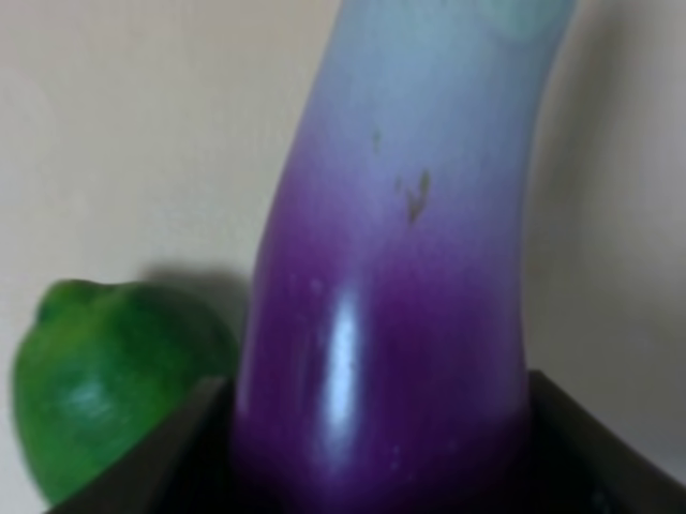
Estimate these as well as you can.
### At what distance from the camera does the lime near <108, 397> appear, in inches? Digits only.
6.6

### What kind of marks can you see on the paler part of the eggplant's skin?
Small brownish scratches or blemishes

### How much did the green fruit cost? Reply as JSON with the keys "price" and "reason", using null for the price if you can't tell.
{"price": null, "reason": "The cost can't be told from the photo."}

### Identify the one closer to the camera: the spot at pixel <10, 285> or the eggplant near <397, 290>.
eggplant near <397, 290>

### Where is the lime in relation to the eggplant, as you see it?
The lime is next to the eggplant, on its left.

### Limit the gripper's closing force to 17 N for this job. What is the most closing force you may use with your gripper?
17 N

